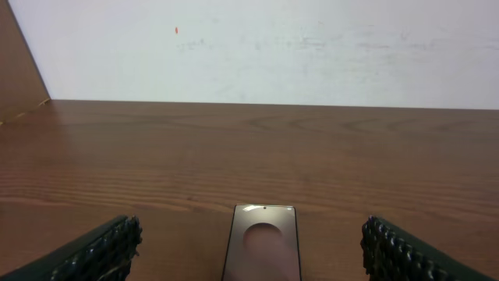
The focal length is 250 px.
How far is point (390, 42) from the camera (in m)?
0.55
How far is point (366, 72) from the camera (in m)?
0.58
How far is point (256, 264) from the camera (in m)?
0.26
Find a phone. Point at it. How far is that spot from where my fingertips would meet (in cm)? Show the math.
Where the fingertips would meet: pixel (248, 230), depth ≈ 9.5 cm
Phone: pixel (262, 257), depth ≈ 26.8 cm
Forward = object depth - fingertip depth = 26.8 - 9.5 = 17.3 cm
Right of the fingertips ≈ 1.3 cm
Down from the fingertips ≈ 9.0 cm
Straight-line distance = √(forward² + right² + down²) = √(17.3² + 1.3² + 9.0²) = 19.5 cm
